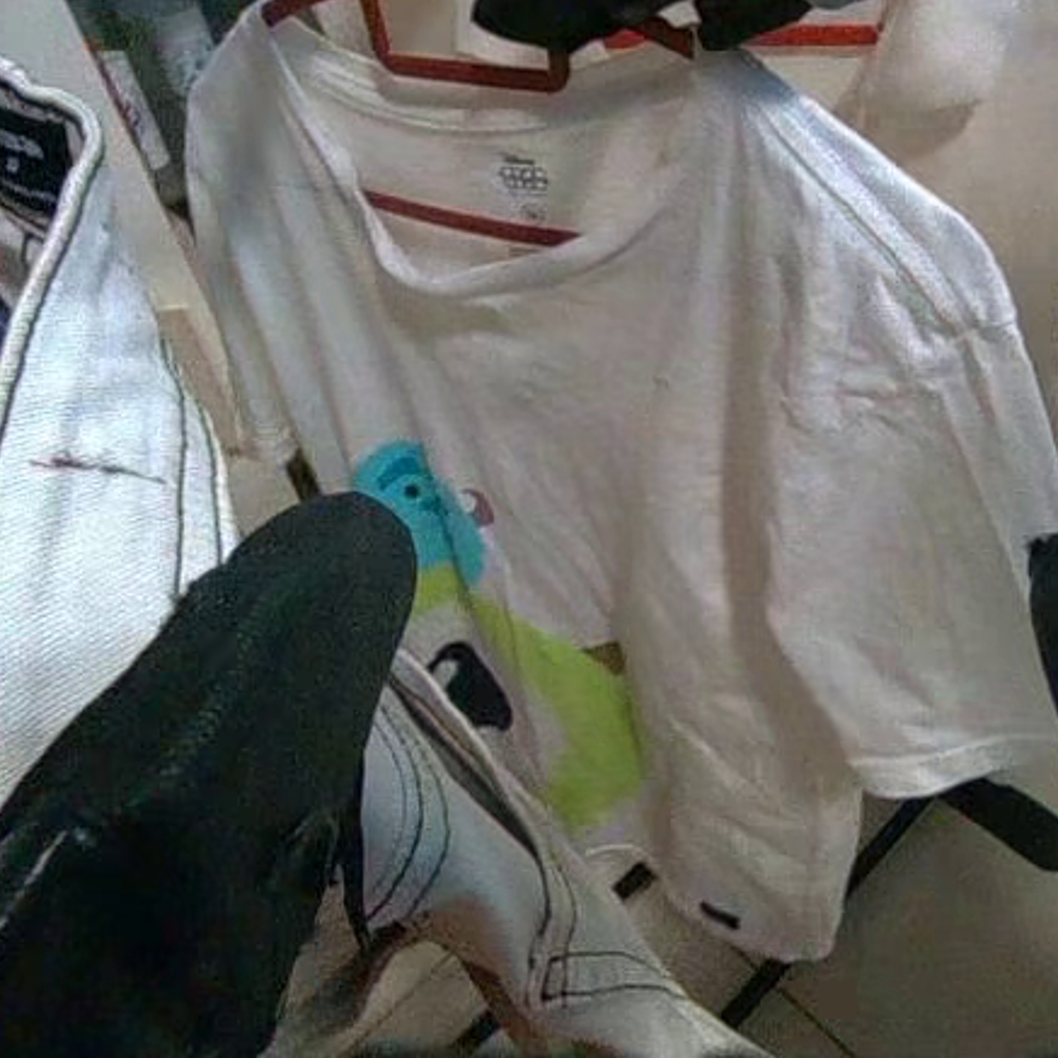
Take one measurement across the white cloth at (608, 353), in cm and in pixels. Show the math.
Physical size ≈ 37.9 cm
Endpoints: (316, 34), (988, 768)
Apparent size = √((988 - 316)² + (768 - 34)²) = 995 px
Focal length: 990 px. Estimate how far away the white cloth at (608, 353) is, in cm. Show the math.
Distance from the camera = focal length × physical size / apparent size = 990 × 37.9 / 995 = 37.7 cm
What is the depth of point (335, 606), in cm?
8.2
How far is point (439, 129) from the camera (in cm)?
36.5
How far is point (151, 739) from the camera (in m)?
0.06
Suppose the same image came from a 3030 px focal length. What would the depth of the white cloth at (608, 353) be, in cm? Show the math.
Distance from the camera = focal length × physical size / apparent size = 3030 × 37.9 / 995 = 115.4 cm
